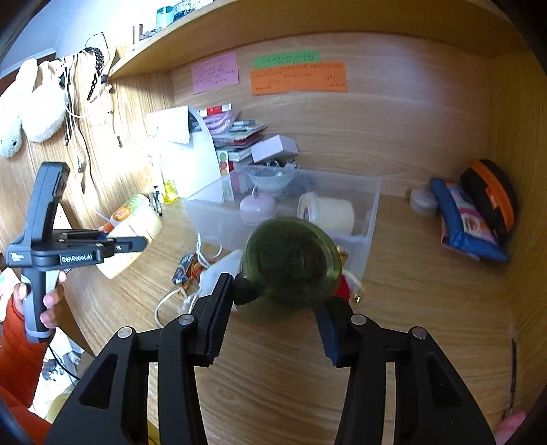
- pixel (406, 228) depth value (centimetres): 30.2
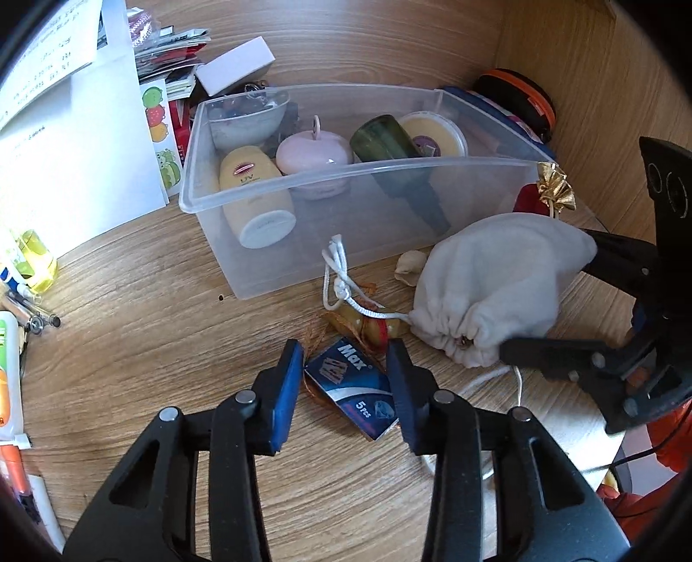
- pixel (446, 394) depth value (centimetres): 7.6
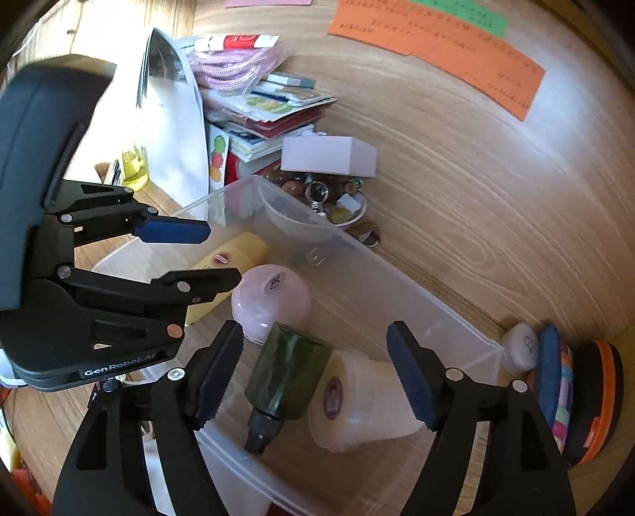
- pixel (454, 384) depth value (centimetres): 6.6
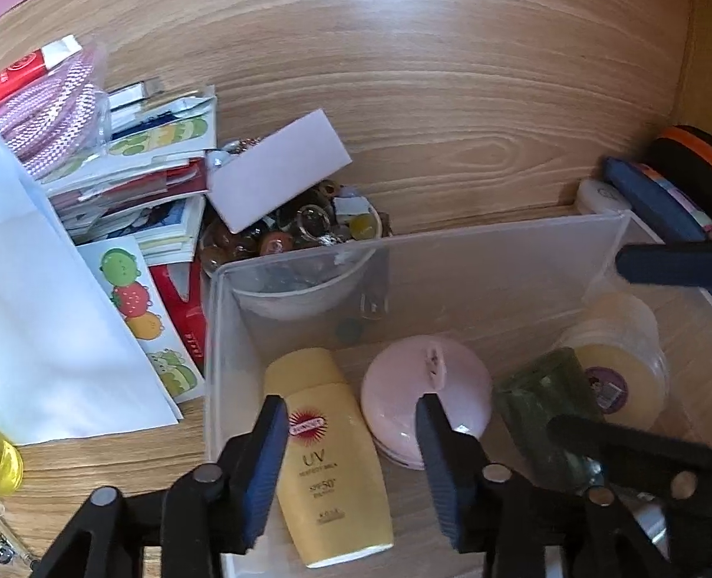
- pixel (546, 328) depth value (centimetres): 21.8
